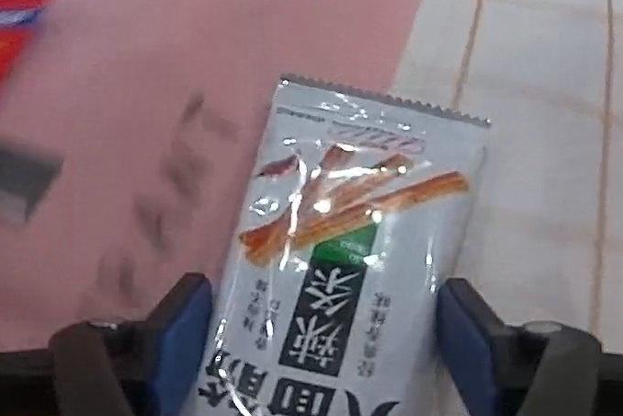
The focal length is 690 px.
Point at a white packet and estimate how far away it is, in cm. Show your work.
Location: (319, 354)
Endpoints: (222, 280), (432, 327)
Size in the image = √((432 - 222)² + (327 - 280)²) = 215 px
Real size ≈ 4.4 cm
Distance from the camera = focal length · real size / size in the image = 690 · 4.4 / 215 = 14.1 cm
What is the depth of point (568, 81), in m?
0.220
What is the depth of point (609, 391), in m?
0.084
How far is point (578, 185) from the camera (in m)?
0.193
